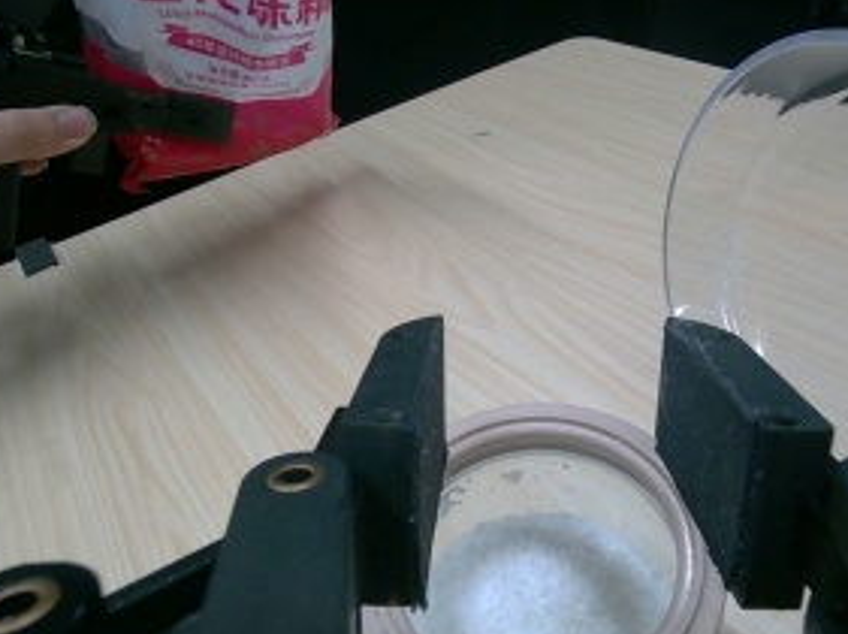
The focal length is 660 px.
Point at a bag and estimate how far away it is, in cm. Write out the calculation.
Pixel: (206, 31)
Opposite edges: (105, 78), (331, 68)
Size in the image = sqrt((331 - 105)^2 + (78 - 68)^2) = 226 px
Actual size: about 11.7 cm
Distance = focal length * actual size / size in the image = 660 * 11.7 / 226 = 34.2 cm
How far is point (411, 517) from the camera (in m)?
0.08
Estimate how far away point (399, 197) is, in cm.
45.3
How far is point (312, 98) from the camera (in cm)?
39.0
